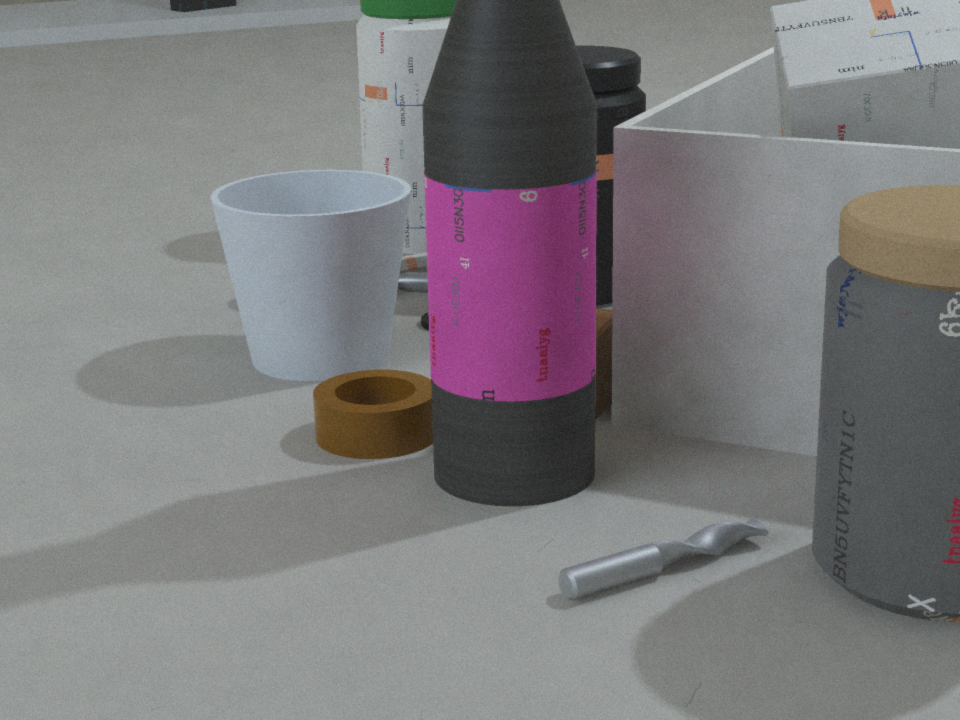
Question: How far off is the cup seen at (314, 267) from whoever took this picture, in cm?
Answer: 67 centimeters

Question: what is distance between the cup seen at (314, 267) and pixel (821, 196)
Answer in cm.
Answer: 22 centimeters

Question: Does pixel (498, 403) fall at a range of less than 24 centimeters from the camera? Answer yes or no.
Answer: no

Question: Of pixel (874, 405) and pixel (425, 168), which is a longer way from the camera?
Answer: pixel (425, 168)

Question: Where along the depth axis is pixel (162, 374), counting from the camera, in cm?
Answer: 71 centimeters

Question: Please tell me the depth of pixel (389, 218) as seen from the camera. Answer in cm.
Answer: 68 centimeters

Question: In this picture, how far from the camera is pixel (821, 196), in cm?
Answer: 58 centimeters

